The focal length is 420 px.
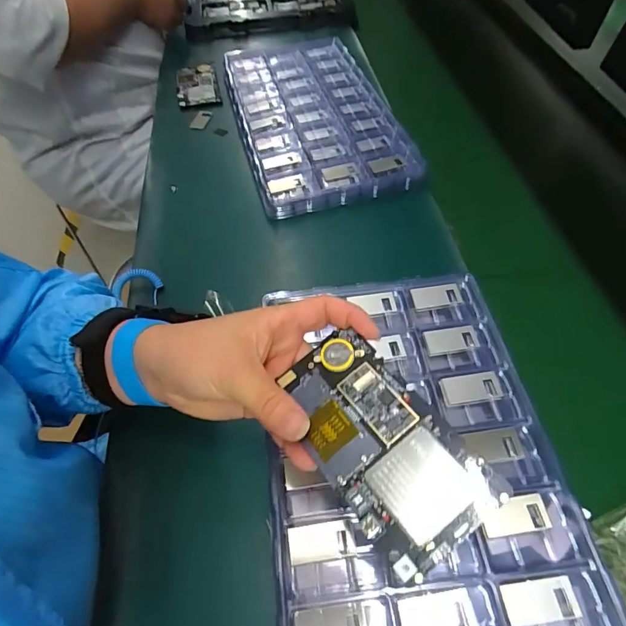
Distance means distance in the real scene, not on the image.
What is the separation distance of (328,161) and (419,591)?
0.458m

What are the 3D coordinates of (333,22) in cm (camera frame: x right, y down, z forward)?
(3.7, -52.8, 76.6)

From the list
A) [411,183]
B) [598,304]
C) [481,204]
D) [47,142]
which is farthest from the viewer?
[481,204]

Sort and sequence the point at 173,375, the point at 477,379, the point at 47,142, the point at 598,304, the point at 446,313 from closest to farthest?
the point at 173,375
the point at 477,379
the point at 446,313
the point at 47,142
the point at 598,304

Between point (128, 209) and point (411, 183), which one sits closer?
point (411, 183)

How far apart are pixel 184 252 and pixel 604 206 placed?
0.767 meters

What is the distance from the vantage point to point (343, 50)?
0.694 m

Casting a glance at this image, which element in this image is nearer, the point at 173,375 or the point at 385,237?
the point at 173,375

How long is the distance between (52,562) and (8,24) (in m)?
0.596

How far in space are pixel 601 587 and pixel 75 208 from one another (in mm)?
959

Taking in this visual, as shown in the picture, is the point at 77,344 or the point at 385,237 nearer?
the point at 77,344

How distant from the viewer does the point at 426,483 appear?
0.205 meters

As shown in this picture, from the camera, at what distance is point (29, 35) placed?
1.698 feet

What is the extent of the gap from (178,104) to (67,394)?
1.713ft

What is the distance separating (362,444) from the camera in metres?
0.218

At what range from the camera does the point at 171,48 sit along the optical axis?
768 mm

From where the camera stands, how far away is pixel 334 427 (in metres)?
0.229

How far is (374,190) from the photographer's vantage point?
511mm

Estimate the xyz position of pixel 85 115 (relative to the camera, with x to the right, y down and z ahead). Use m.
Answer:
(-0.388, -0.337, 0.716)

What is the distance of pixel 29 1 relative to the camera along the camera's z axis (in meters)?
0.508

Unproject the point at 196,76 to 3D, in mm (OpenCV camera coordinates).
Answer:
(-188, -383, 681)

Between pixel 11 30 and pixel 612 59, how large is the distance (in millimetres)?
799

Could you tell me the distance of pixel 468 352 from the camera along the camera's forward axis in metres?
0.362
